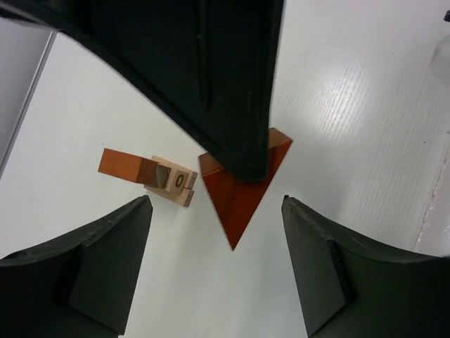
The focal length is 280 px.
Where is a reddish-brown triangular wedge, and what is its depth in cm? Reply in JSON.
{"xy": [235, 198], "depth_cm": 12.2}
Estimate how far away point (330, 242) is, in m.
0.08
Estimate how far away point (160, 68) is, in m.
0.09
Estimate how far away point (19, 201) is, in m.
0.52
